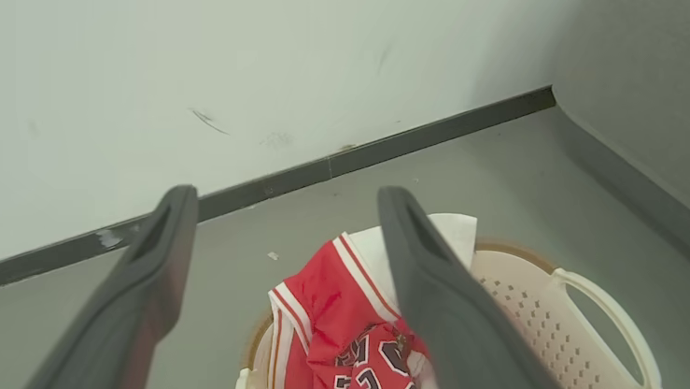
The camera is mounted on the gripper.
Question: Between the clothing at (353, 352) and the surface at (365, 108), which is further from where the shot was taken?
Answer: The surface at (365, 108).

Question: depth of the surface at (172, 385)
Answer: 52.6cm.

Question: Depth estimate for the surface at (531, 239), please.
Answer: 62.2cm.

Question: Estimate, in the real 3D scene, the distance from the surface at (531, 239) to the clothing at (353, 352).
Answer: 31.3cm.

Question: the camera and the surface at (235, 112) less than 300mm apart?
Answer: No.

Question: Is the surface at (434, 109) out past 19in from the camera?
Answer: Yes.

